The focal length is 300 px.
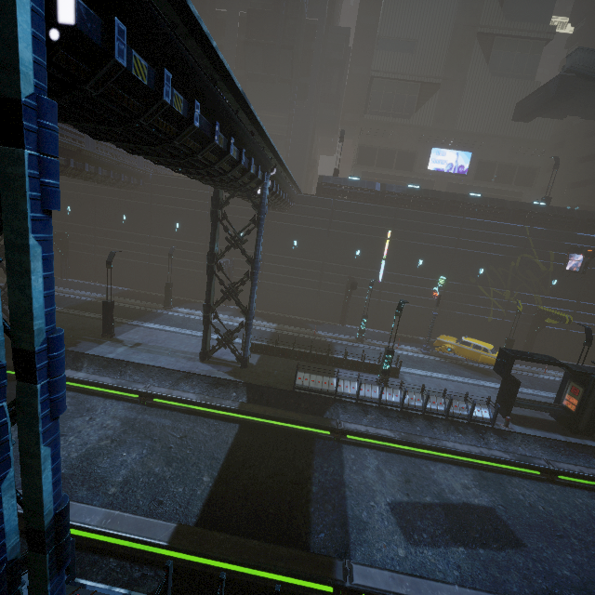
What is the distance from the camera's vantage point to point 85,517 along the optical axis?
8680 mm

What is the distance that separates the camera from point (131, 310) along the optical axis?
25.4 meters

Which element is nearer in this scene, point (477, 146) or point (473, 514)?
point (473, 514)

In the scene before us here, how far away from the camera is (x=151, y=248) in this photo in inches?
1209

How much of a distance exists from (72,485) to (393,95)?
48965 mm

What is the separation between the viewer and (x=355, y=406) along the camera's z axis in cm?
1619

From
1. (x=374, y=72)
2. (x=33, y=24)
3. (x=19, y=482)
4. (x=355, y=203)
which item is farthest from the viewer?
(x=374, y=72)

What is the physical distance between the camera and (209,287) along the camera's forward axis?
17266 millimetres

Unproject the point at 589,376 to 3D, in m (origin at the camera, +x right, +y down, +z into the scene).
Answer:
(15.52, 4.22, 15.79)

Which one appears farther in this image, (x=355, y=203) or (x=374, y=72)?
(x=374, y=72)

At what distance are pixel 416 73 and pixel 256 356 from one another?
41640 mm

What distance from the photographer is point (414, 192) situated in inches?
1098

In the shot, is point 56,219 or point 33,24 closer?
point 33,24

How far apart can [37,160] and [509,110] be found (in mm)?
51099

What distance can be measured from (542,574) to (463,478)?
12.5ft

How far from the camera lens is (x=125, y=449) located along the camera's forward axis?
12.2 metres

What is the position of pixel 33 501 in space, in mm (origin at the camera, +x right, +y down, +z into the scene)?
(-3990, 3079, 4488)

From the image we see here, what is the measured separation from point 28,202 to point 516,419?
22.1m

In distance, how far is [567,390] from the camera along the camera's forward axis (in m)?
17.1

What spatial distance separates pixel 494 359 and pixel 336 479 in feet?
54.7

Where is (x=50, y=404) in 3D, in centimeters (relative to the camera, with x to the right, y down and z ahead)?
(-359, 156, 433)

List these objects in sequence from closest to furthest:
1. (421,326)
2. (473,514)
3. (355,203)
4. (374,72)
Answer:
1. (473,514)
2. (355,203)
3. (421,326)
4. (374,72)

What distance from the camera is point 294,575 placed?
26.3ft
